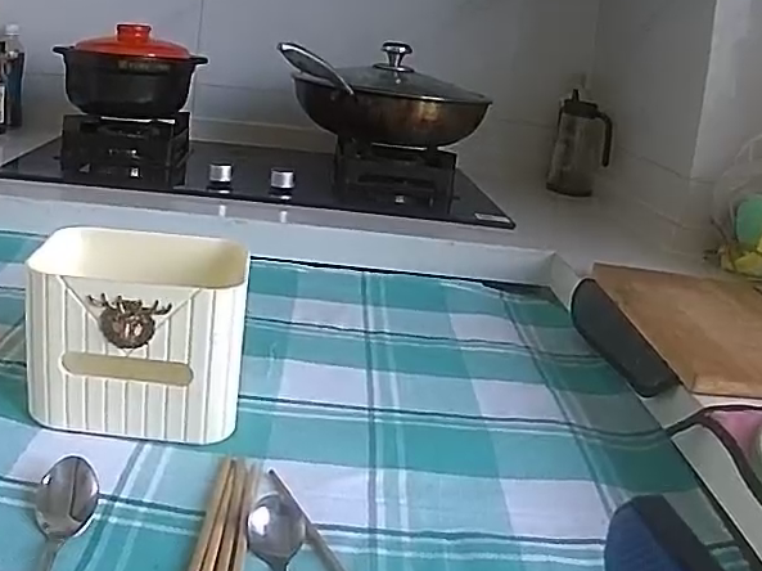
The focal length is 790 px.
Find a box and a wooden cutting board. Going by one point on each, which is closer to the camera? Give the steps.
Box: pixel (131, 317), depth ≈ 53.5 cm
Wooden cutting board: pixel (724, 335), depth ≈ 66.5 cm
Compare the depths: 53.5 < 66.5
Closer to the camera: box
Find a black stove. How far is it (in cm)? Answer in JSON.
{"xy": [152, 154], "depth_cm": 119.4}
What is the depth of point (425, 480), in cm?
54.9
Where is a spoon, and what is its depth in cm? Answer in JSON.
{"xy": [67, 497], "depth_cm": 46.1}
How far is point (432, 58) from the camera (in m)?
1.453
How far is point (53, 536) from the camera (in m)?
0.440
